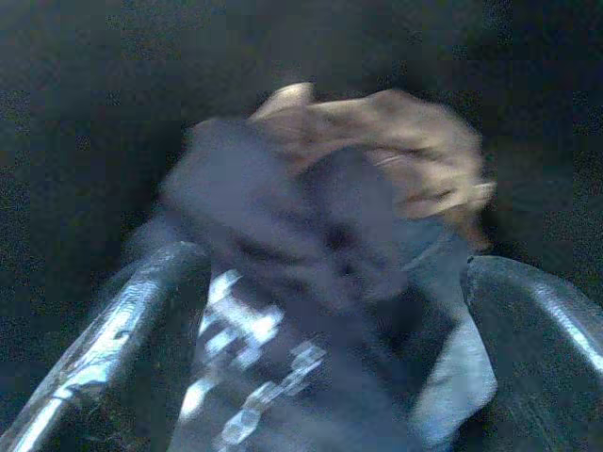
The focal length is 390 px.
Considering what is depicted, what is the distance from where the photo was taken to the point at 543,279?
7.8 cm

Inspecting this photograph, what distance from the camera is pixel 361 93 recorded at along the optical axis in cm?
21.7

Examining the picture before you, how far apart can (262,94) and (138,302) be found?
0.159 metres

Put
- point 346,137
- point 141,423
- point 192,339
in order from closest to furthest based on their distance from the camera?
1. point 141,423
2. point 192,339
3. point 346,137

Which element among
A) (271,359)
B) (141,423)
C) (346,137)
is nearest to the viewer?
(141,423)

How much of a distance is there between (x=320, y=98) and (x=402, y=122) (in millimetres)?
50

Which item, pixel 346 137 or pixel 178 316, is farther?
pixel 346 137

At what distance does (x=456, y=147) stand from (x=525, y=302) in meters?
0.174

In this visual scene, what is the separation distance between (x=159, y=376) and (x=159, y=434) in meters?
0.011

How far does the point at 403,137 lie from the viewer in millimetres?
227

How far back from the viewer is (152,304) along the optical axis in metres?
0.069

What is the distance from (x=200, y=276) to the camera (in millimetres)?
91

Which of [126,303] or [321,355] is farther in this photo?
[321,355]

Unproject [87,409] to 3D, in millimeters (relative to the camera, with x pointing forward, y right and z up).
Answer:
(55, -31, -27)

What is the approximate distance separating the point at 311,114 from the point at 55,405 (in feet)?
0.623

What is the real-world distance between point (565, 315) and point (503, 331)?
19 mm

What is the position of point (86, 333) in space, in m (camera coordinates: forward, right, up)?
(0.064, -0.037, -0.018)

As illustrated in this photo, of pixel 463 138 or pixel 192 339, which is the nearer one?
pixel 192 339

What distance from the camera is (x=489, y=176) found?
0.241 metres

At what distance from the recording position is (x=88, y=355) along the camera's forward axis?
6.0 cm

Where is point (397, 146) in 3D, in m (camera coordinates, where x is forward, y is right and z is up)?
(0.230, 0.055, 0.047)

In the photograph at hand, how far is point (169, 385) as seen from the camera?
73 millimetres

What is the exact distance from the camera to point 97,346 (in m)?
0.061
